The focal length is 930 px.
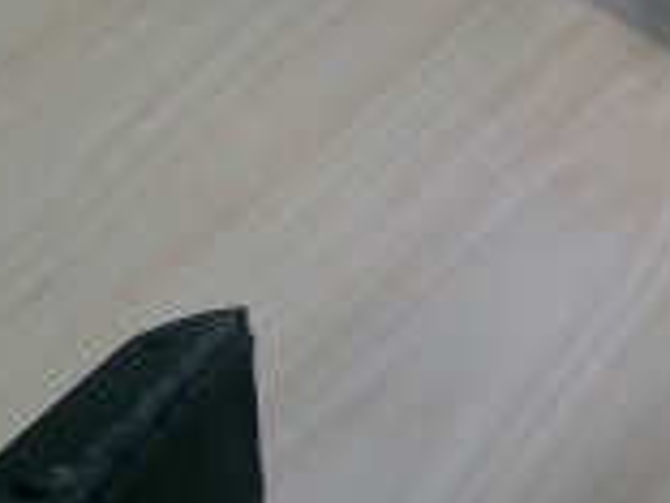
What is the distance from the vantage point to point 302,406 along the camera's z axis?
0.757ft

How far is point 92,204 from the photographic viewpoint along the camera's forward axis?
0.904ft

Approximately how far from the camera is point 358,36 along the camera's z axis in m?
0.286

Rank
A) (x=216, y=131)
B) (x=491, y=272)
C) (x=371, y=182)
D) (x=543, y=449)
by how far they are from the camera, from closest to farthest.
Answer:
(x=543, y=449) < (x=491, y=272) < (x=371, y=182) < (x=216, y=131)

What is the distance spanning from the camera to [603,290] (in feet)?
0.745

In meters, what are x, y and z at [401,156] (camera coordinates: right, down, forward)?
(0.019, -0.026, 0.261)

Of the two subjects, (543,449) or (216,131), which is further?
(216,131)

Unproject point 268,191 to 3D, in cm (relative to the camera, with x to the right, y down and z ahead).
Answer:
(-1.7, -1.6, 26.5)

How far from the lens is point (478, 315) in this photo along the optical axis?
0.231 metres

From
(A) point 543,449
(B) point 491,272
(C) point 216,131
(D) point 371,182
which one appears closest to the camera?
(A) point 543,449

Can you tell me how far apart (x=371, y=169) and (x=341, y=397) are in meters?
0.066

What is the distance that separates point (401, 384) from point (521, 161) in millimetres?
71

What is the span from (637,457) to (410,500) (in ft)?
0.176

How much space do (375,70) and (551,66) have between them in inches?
2.02

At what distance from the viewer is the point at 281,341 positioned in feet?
0.791

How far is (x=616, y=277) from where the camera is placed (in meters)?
0.228

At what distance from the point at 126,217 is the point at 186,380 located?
7.56 inches

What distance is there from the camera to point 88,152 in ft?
0.934

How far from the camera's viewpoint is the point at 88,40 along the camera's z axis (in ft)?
1.008

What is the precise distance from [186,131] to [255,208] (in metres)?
0.036

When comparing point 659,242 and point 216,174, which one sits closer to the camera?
point 659,242

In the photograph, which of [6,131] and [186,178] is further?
[6,131]

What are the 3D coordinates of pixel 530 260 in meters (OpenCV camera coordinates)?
(0.050, 0.002, 0.236)
